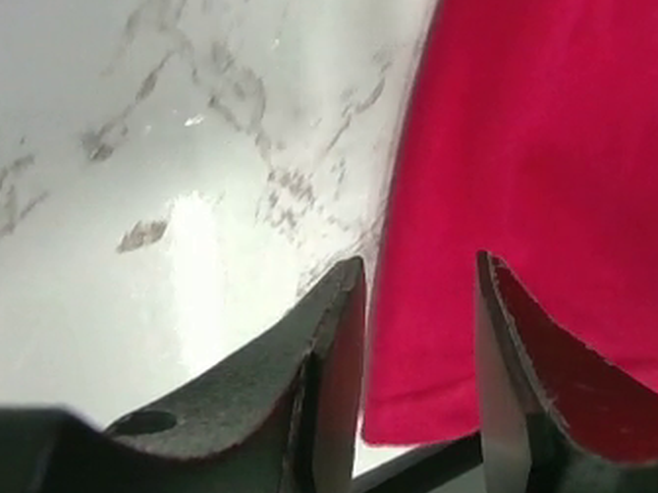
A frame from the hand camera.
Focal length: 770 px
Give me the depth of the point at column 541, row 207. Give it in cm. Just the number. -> 22.1
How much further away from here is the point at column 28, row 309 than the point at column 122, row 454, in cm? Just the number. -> 12.8
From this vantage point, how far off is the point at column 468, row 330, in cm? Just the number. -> 24.0
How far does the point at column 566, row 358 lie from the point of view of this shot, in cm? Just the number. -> 9.3
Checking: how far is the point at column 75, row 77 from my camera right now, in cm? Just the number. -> 14.2
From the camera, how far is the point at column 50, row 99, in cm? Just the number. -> 14.3
